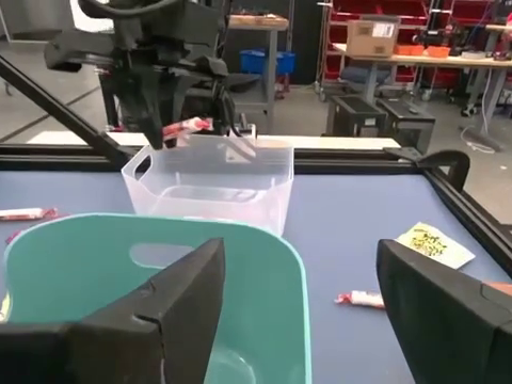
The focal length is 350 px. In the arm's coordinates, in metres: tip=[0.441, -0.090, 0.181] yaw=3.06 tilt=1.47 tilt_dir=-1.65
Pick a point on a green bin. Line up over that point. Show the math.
Green bin: pixel (73, 270)
Where the gripper would land: below the picture
Gap right in the picture ≈ -0.144 m
Gap up in the picture ≈ 0.098 m
Picture right, in the arm's axes = (cos(yaw), sin(yaw)) = (cos(3.06), sin(3.06)) = (-0.997, 0.082)
Picture up, in the arm's axes = (-sin(yaw), cos(yaw)) = (-0.082, -0.997)
Move = gap right · picture right + gap up · picture up = -0.144 · (-0.997, 0.082) + 0.098 · (-0.082, -0.997) = (0.136, -0.110) m
Goal = tip + move = (0.441, -0.090) + (0.136, -0.110) = (0.577, -0.200) m
Length of the move = √(0.136² + (-0.110)²) = 0.175 m
Lined up already (within 0.02 m)? 0.175 ≥ 0.02, so no
